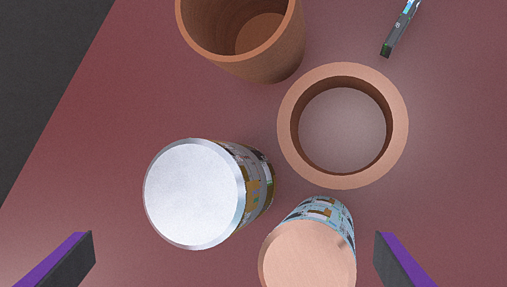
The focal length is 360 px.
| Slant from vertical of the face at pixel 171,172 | 90° |
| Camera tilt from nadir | 15° |
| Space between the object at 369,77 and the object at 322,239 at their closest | 1 cm |
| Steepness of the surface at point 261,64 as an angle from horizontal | 89° |
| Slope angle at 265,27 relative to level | 0° |
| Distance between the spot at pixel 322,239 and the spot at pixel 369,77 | 14 cm |
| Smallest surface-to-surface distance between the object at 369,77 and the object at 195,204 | 2 cm |
